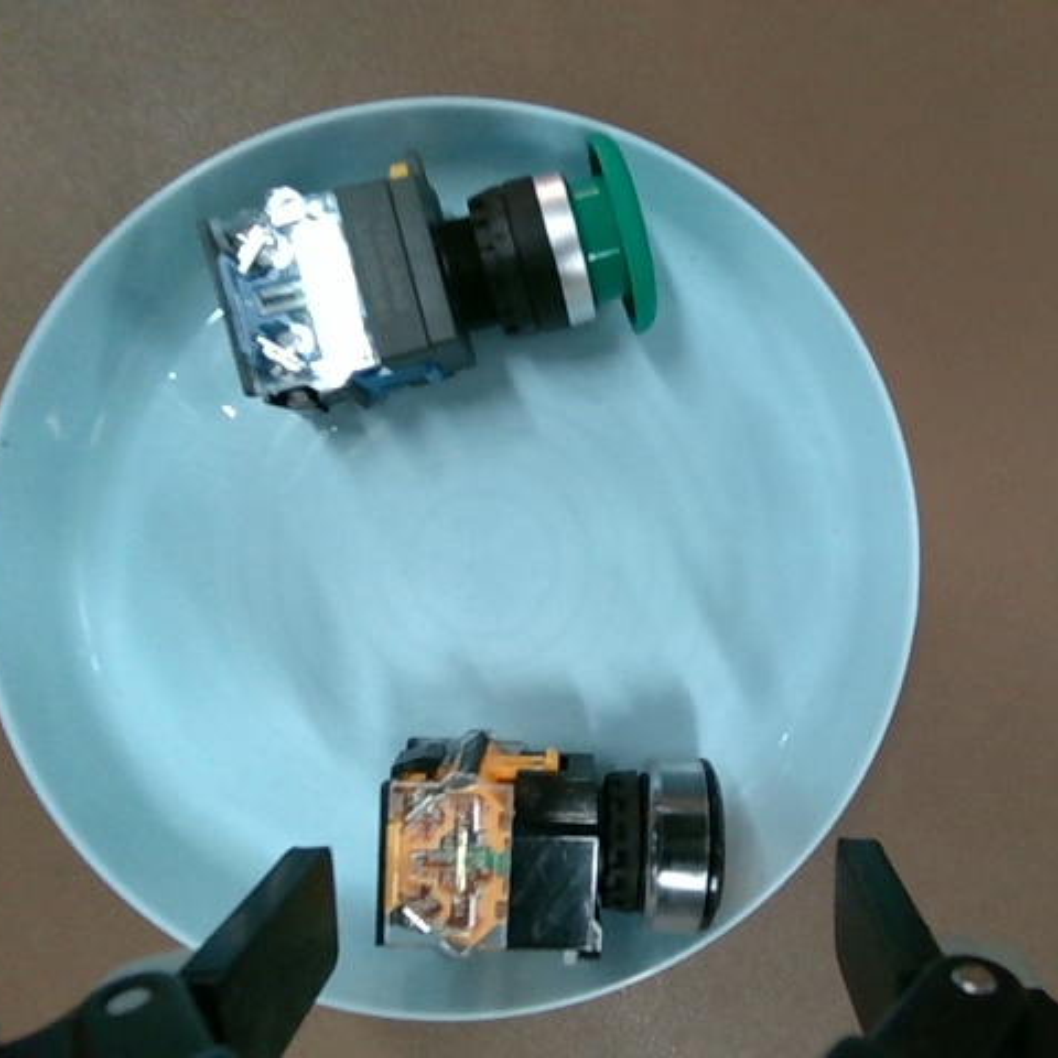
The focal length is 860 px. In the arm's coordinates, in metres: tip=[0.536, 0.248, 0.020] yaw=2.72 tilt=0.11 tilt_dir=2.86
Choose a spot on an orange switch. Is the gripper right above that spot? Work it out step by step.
Orange switch: pixel (525, 849)
Where the gripper would land: (589, 856)
Offset right in the picture ~ -0.013 m
Offset up in the picture ~ 0.002 m
Picture right, in the arm's axes = (cos(yaw), sin(yaw)) = (cos(2.72), sin(2.72)) = (-0.912, 0.409)
Picture up, in the arm's axes = (-sin(yaw), cos(yaw)) = (-0.409, -0.912)
Move = offset right * picture right + offset up * picture up = -0.013 * (-0.912, 0.409) + 0.002 * (-0.409, -0.912) = (0.011, -0.007) m
Goal = tip + move = (0.536, 0.248) + (0.011, -0.007) = (0.547, 0.241) m
Distance to move = sqrt(0.011**2 + (-0.007)**2) = 0.013 m
Lined up (within 0.02 m)? 0.013 < 0.02, so yes
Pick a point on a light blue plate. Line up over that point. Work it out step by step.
Light blue plate: pixel (596, 571)
Where the gripper would land: (589, 856)
Offset right in the picture ~ 0.004 m
Offset up in the picture ~ 0.053 m
Picture right, in the arm's axes = (cos(yaw), sin(yaw)) = (cos(2.72), sin(2.72)) = (-0.912, 0.409)
Picture up, in the arm's axes = (-sin(yaw), cos(yaw)) = (-0.409, -0.912)
Move = offset right * picture right + offset up * picture up = 0.004 * (-0.912, 0.409) + 0.053 * (-0.409, -0.912) = (-0.025, -0.047) m
Goal = tip + move = (0.536, 0.248) + (-0.025, -0.047) = (0.511, 0.201) m
Distance to move = sqrt((-0.025)**2 + (-0.047)**2) = 0.053 m
Already lined up (within 0.02 m)? 0.053 >= 0.02, so no
